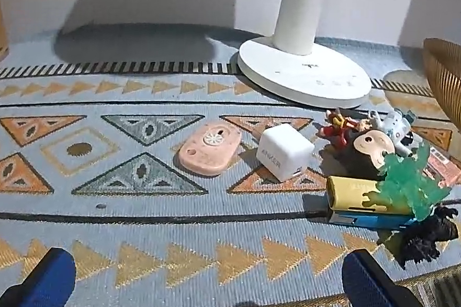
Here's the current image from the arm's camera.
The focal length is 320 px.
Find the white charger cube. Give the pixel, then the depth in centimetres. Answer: (285, 151), 20.2 cm
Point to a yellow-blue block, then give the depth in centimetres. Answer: (356, 209), 17.7 cm
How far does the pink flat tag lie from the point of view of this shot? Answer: approximately 21.8 cm
